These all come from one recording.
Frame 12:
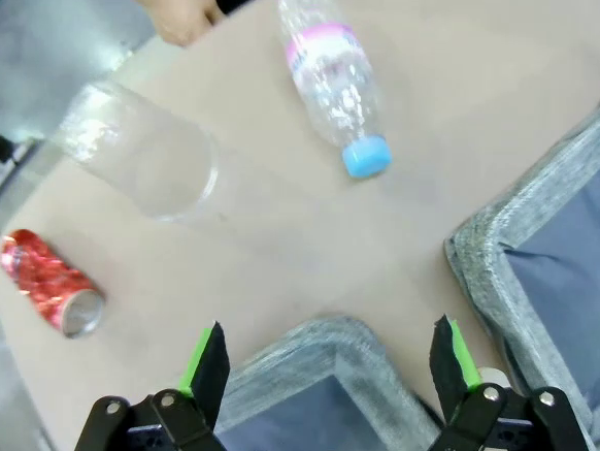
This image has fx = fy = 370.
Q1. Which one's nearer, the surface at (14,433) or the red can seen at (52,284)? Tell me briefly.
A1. The red can seen at (52,284) is nearer.

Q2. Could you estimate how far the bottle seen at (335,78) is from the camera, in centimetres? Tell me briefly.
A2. 24.8 centimetres.

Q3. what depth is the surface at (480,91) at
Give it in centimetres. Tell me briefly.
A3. Somewhere near 26.9 centimetres.

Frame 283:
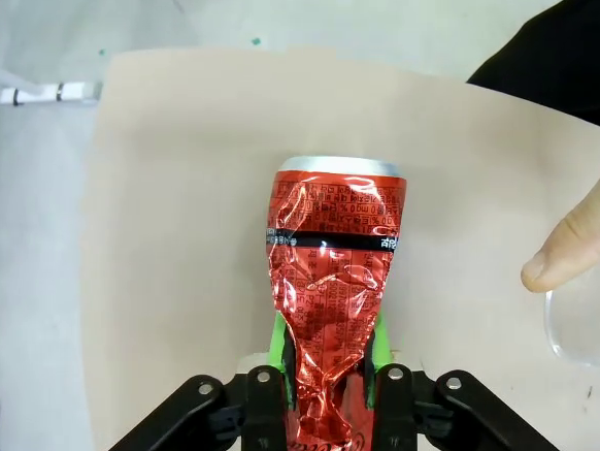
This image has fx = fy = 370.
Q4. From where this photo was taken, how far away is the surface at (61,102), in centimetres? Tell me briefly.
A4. Roughly 102.4 centimetres from the viewpoint.

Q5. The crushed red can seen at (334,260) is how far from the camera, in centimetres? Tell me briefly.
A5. Its depth is about 11.7 centimetres.

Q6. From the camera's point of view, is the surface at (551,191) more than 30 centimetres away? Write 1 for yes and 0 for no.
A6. 0

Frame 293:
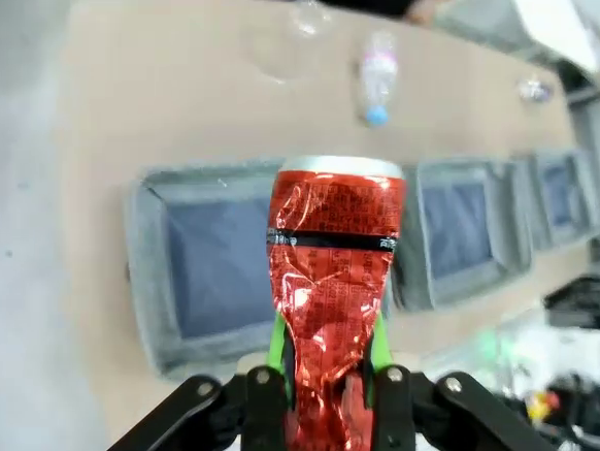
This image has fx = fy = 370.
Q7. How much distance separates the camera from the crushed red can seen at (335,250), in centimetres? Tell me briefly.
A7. Roughly 12.1 centimetres.

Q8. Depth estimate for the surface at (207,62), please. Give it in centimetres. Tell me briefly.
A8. 46.1 centimetres.

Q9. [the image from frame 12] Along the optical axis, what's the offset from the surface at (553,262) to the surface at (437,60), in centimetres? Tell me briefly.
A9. Roughly 4.8 centimetres farther from the camera.

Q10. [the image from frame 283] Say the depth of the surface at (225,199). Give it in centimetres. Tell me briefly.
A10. 17.5 centimetres or so.

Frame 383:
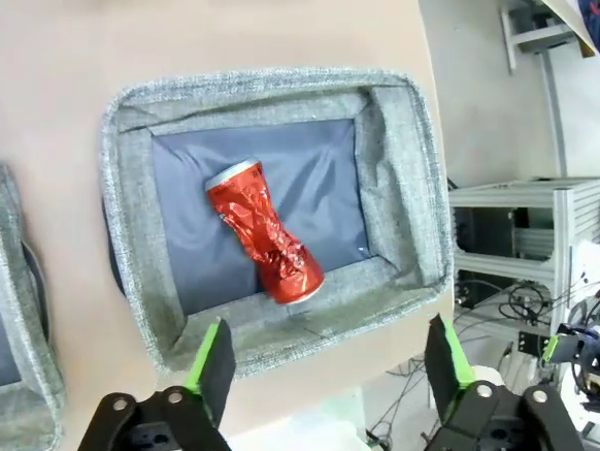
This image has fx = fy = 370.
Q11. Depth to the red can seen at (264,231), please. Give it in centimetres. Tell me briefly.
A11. Approximately 29.8 centimetres.

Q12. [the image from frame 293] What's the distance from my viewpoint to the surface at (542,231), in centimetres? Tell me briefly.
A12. It's 64.8 centimetres away.

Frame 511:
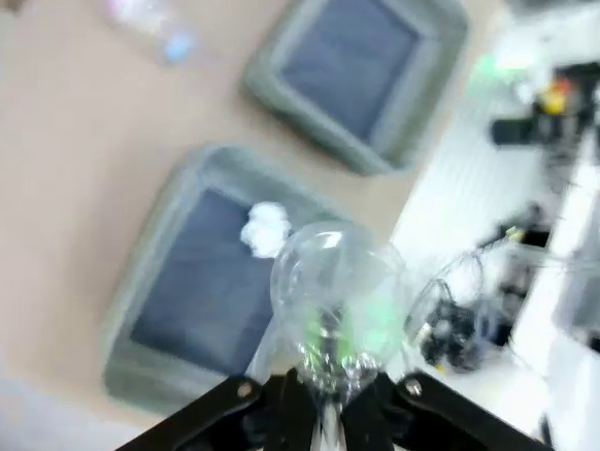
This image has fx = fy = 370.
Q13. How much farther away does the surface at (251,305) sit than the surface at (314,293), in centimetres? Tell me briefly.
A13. My estimate is 34.2 centimetres.

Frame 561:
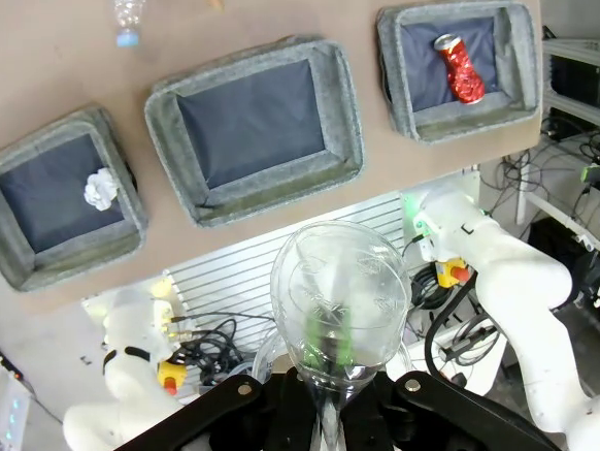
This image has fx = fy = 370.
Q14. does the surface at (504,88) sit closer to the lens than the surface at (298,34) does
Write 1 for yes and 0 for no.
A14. 0

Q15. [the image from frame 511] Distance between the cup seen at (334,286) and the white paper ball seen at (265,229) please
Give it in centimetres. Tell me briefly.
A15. Looks like 30.9 centimetres.

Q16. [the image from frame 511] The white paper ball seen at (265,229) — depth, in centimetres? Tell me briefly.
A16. Approximately 42.5 centimetres.

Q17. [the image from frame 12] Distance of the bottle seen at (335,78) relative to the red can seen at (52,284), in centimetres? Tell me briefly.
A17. Best guess: 28.9 centimetres.

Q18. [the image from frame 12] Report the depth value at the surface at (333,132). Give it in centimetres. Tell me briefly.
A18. I'd say 26.7 centimetres.

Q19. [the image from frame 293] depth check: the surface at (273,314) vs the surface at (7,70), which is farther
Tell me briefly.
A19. The surface at (7,70) lies farther out.

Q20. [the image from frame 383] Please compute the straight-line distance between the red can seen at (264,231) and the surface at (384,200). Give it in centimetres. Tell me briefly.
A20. Estimated: 14.2 centimetres.

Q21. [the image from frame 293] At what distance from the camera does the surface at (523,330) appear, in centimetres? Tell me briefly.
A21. Around 86.4 centimetres.

